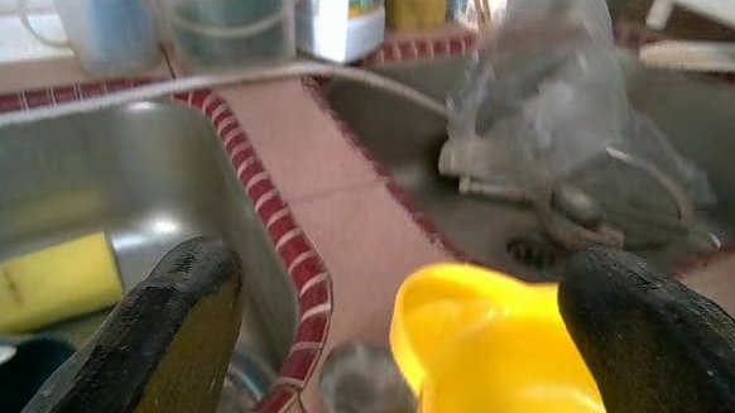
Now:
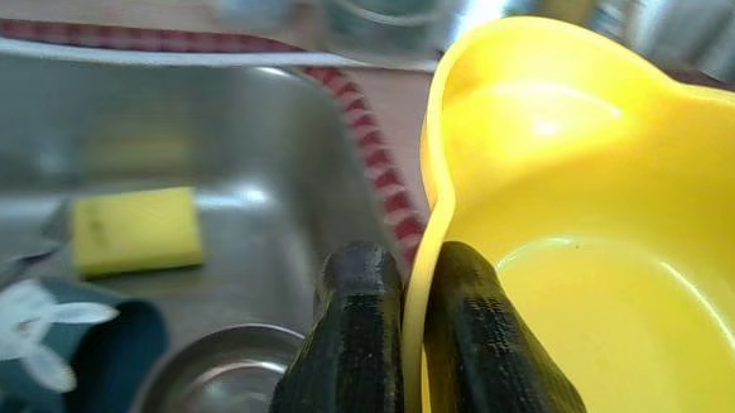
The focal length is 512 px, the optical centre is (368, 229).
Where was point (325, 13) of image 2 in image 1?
[180, 41]
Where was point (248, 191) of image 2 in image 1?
[159, 224]
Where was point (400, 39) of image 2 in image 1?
[255, 49]
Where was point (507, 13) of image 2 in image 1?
[352, 4]
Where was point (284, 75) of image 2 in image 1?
[156, 106]
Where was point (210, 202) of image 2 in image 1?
[125, 242]
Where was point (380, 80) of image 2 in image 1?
[247, 90]
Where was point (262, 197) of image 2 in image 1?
[173, 227]
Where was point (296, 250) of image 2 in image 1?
hidden
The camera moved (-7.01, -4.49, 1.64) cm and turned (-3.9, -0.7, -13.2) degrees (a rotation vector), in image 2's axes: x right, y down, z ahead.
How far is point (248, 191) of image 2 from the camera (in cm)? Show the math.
In image 1: (159, 224)
Lens distortion: small
Without the rotation = (159, 224) rotated by (3.9, 0.7, 13.2) degrees = (176, 142)
Disparity in x = 176 − 248 = -72 px
Pixels from centre = 176 − 368 = -192 px
Depth = (focal length × move right − pixels from centre × move ahead) / disparity = (512 × (-7.01) − (-192) × 1.64) / (-72) = (-3589.12 − (-314.88)) / (-72) = -3274.24 / (-72) = 45.5 cm
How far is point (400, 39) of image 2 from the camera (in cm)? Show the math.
In image 1: (255, 49)
Lens distortion: small
Without the rotation = (255, 49) rotated by (3.9, 0.7, 13.2) degrees = (308, -12)
Disparity in x = 308 − 400 = -92 px
Pixels from centre = 308 − 368 = -60 px
Depth = (focal length × move right − pixels from centre × move ahead) / disparity = (512 × (-7.01) − (-60) × 1.64) / (-92) = (-3589.12 − (-98.4)) / (-92) = -3490.72 / (-92) = 37.9 cm
